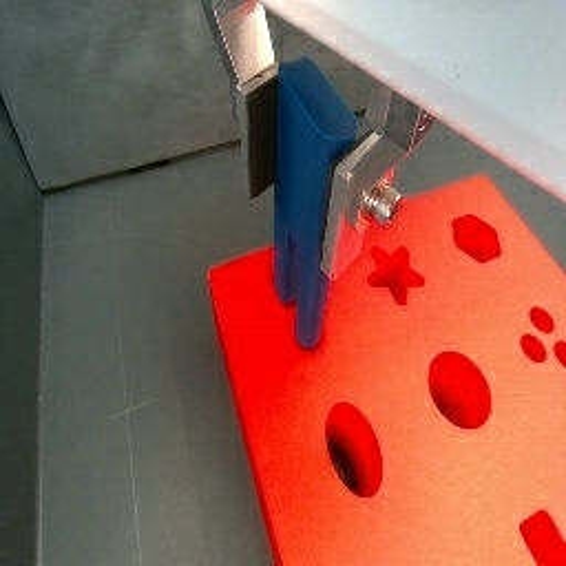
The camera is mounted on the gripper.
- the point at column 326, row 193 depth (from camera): 123 mm
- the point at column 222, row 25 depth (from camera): 117 mm
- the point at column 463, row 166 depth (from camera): 362 mm
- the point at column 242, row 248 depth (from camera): 298 mm
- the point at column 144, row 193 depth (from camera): 321 mm
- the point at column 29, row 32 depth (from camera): 287 mm
